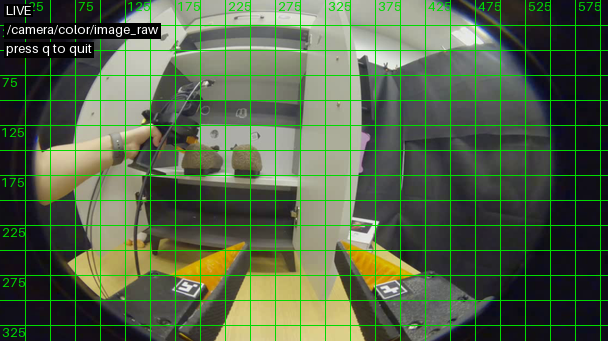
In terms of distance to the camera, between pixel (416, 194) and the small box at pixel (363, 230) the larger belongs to pixel (416, 194).
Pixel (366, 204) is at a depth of one hundred three centimetres.
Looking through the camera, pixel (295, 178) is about forty-four centimetres away.
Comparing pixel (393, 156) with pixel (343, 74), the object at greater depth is pixel (393, 156).
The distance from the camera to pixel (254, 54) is forty-three centimetres.
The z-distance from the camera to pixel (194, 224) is forty-four centimetres.
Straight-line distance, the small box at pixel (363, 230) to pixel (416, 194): fifty-five centimetres.
